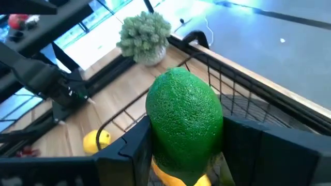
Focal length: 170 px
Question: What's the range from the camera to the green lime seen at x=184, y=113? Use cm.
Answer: Approx. 8.6 cm

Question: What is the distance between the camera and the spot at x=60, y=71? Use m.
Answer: Approx. 0.502 m

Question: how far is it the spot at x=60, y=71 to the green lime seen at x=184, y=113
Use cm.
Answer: Approx. 53.9 cm

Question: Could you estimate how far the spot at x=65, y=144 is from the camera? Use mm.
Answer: Approx. 458 mm

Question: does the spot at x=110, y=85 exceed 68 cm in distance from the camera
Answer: No

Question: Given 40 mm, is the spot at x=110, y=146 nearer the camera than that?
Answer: No

